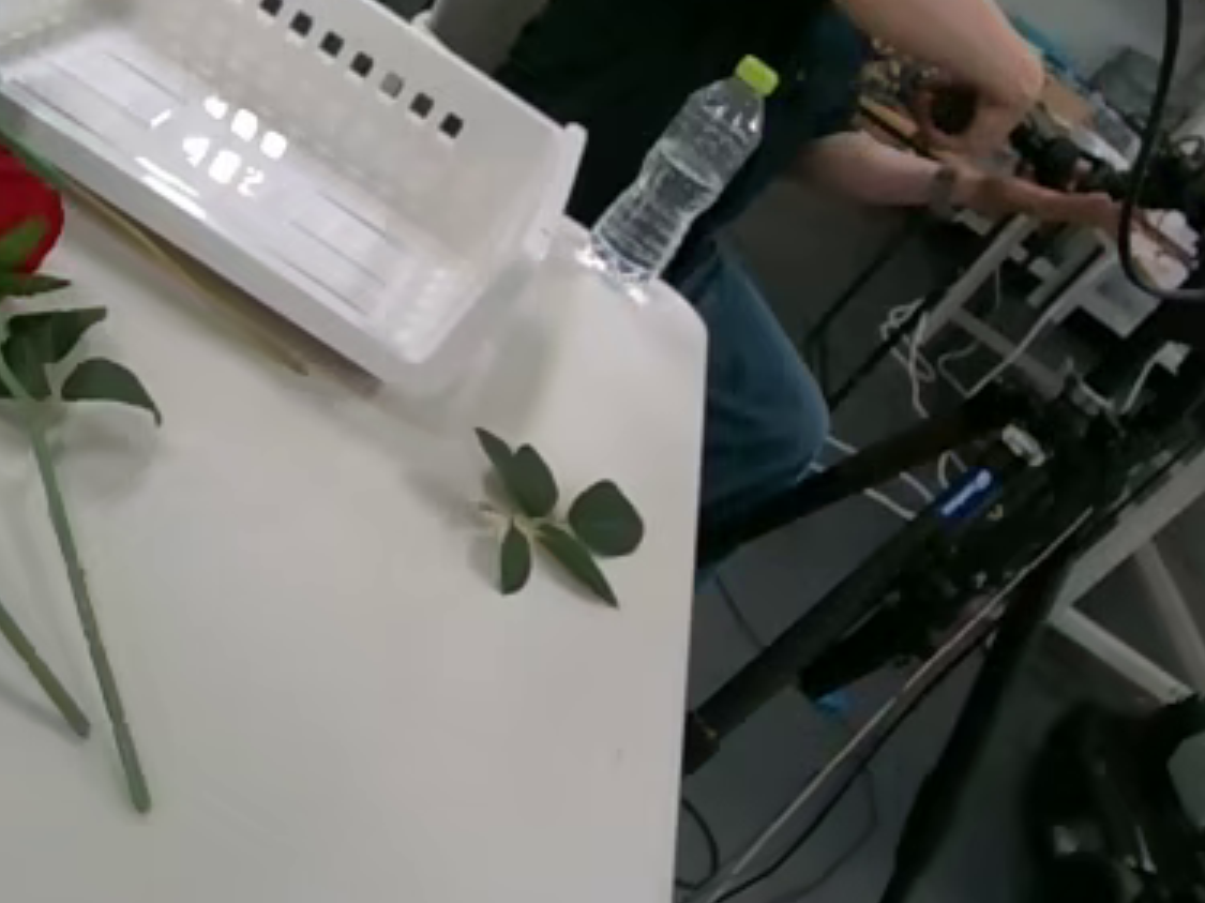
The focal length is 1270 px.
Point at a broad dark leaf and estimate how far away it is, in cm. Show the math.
Position in the image: (599, 515)
Endpoints: (580, 495), (633, 547)
Apparent size = √((633 − 580)² + (547 − 495)²) = 74 px
Real size ≈ 4.4 cm
Depth = focal length × real size ÷ apparent size = 1270 × 4.4 ÷ 74 = 75.5 cm
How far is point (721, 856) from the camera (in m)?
1.81
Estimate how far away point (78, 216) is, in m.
0.68
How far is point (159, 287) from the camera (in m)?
0.67
